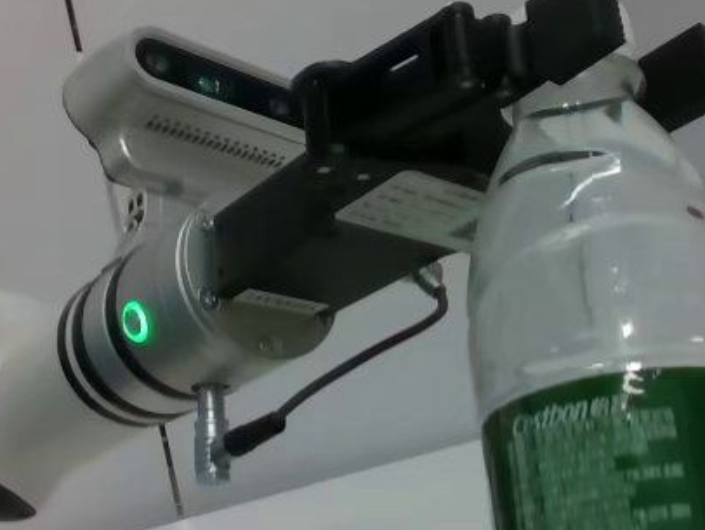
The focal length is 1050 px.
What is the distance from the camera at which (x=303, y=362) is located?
811mm

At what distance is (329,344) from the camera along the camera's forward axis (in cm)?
81.4

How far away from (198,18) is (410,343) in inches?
11.41

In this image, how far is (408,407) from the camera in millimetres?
833

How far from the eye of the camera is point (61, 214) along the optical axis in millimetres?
755

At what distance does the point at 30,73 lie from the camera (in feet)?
2.43

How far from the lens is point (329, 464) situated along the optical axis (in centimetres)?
82.4

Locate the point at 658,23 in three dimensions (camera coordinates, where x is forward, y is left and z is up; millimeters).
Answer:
(788, -232, 183)

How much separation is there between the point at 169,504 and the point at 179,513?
0.039 feet

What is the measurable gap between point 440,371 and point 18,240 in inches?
12.86

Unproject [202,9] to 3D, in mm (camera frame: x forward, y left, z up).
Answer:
(766, 106, 181)

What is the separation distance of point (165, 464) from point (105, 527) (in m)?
0.06

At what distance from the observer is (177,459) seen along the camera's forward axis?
0.80 meters

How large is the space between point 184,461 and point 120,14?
1.073 ft

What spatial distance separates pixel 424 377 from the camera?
834mm

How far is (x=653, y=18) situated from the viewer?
2.606 feet

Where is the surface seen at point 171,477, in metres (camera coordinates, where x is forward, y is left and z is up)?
(0.806, 0.136, -0.160)

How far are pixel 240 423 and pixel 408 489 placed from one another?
140 mm
